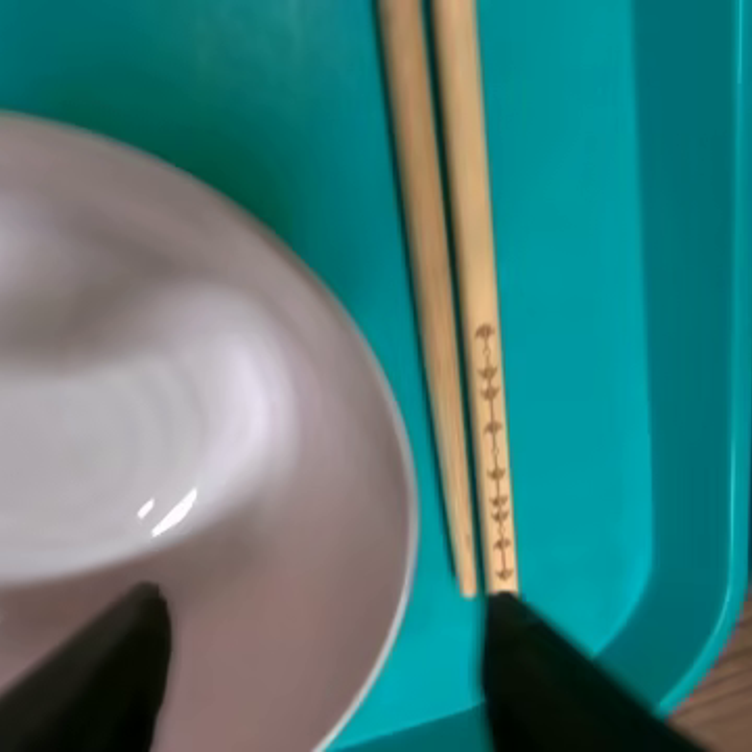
Can you tell me the distance from the gripper's fingers to the teal tray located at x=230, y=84? Answer: Looks like 91 mm.
